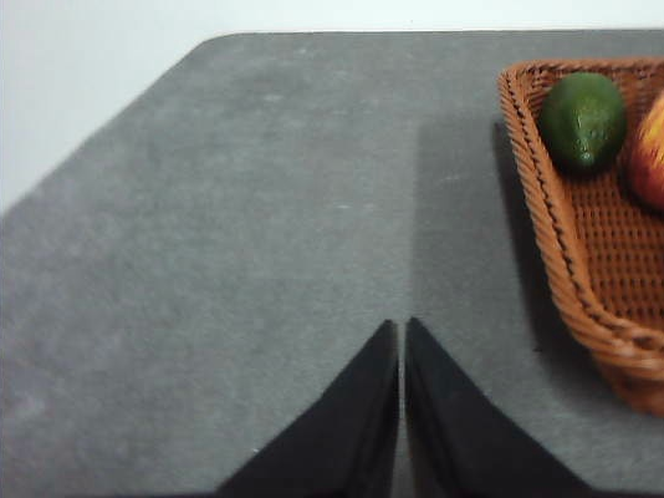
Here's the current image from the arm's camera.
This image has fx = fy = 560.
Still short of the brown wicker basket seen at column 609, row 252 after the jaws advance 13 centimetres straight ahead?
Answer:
yes
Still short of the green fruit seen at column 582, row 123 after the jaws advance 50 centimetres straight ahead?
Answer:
no
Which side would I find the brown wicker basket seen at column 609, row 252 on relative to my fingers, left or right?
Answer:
The lateral correction needed for the brown wicker basket seen at column 609, row 252 is to the right.
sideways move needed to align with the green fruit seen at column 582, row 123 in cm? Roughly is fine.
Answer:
The arm's lateral step to align the jaws with the green fruit seen at column 582, row 123 is 11 centimetres to the right.
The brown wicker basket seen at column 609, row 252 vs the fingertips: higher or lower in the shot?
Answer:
The brown wicker basket seen at column 609, row 252 is higher in the shot.
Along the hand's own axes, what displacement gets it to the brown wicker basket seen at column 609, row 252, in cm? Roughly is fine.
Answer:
Using the gripper's own axes, the move from the fingertips to the brown wicker basket seen at column 609, row 252 is 11 centimetres to the right, 7 centimetres down and 18 centimetres forward.
